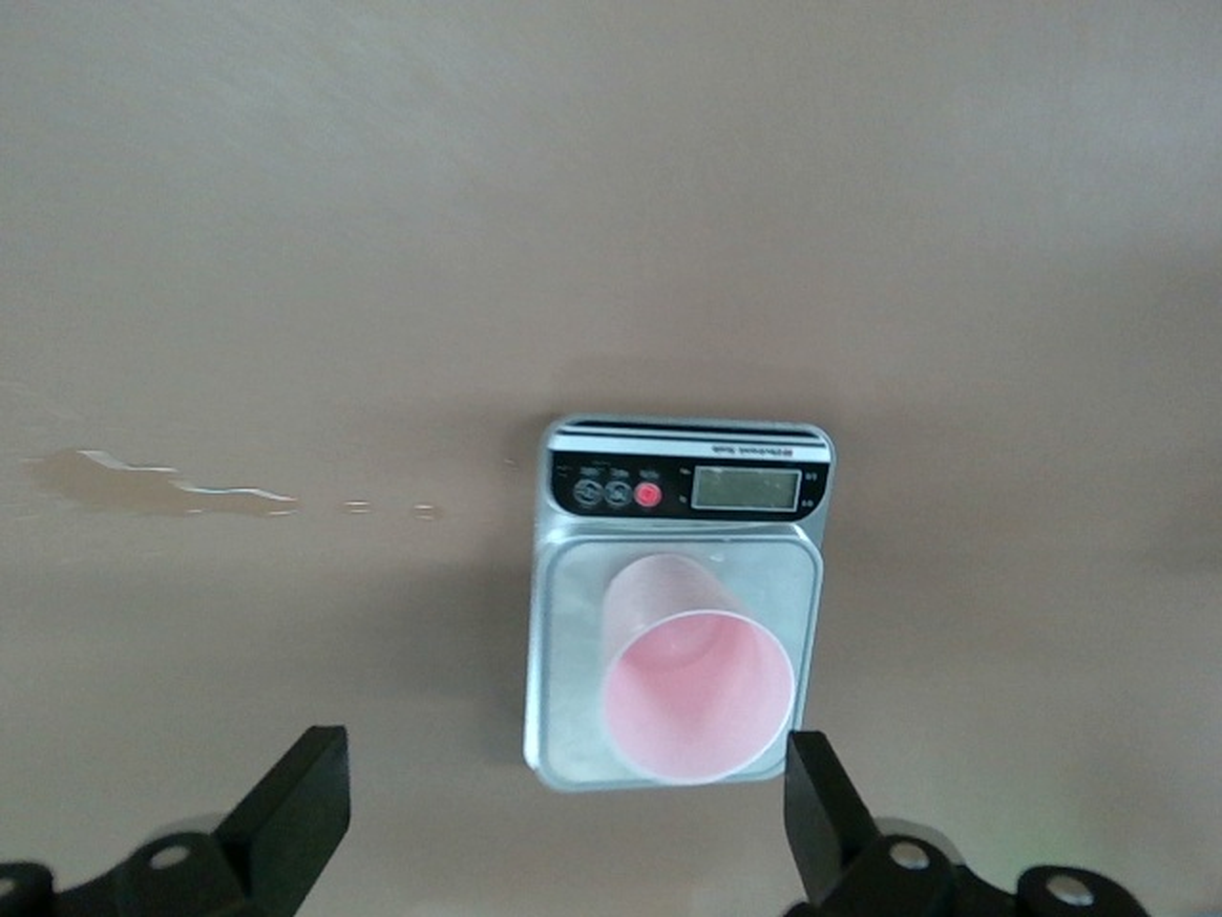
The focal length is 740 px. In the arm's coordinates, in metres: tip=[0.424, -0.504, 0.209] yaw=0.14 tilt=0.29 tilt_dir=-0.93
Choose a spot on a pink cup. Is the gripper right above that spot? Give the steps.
Pink cup: at (697, 686)
Going straight down, the gripper lands at: (532, 450)
Gap right in the picture ≈ 0.073 m
Gap up in the picture ≈ -0.111 m
Picture right, in the arm's axes = (cos(yaw), sin(yaw)) = (cos(0.14), sin(0.14)) = (0.990, 0.140)
Picture up, in the arm's axes = (-sin(yaw), cos(yaw)) = (-0.140, 0.990)
Move = gap right × picture right + gap up × picture up = 0.073 × (0.990, 0.140) + (-0.111) × (-0.140, 0.990) = (0.088, -0.100) m
Target = tip + move = (0.424, -0.504) + (0.088, -0.100) = (0.512, -0.604) m
Length of the move = √(0.088² + (-0.100)²) = 0.133 m
Lined up (within 0.02 m)? 0.133 ≥ 0.02, so no
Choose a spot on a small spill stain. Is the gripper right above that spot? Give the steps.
Small spill stain: at (86, 476)
Going straight down, the gripper lands at: (532, 450)
Gap right in the picture ≈ -0.203 m
Gap up in the picture ≈ 0.001 m
Picture right, in the arm's axes = (cos(yaw), sin(yaw)) = (cos(0.14), sin(0.14)) = (0.990, 0.140)
Picture up, in the arm's axes = (-sin(yaw), cos(yaw)) = (-0.140, 0.990)
Move = gap right × picture right + gap up × picture up = -0.203 × (0.990, 0.140) + 0.001 × (-0.140, 0.990) = (-0.201, -0.027) m
Target = tip + move = (0.424, -0.504) + (-0.201, -0.027) = (0.223, -0.531) m
Length of the move = √((-0.201)² + (-0.027)²) = 0.203 m
Lined up (within 0.02 m)? 0.203 ≥ 0.02, so no
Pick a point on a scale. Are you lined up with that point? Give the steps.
Scale: at (676, 526)
Going straight down, the gripper lands at: (532, 450)
Gap right in the picture ≈ 0.065 m
Gap up in the picture ≈ -0.030 m
Picture right, in the arm's axes = (cos(yaw), sin(yaw)) = (cos(0.14), sin(0.14)) = (0.990, 0.140)
Picture up, in the arm's axes = (-sin(yaw), cos(yaw)) = (-0.140, 0.990)
Move = gap right × picture right + gap up × picture up = 0.065 × (0.990, 0.140) + (-0.030) × (-0.140, 0.990) = (0.069, -0.021) m
Target = tip + move = (0.424, -0.504) + (0.069, -0.021) = (0.493, -0.525) m
Length of the move = √(0.069² + (-0.021)²) = 0.072 m
Lined up (within 0.02 m)? 0.072 ≥ 0.02, so no
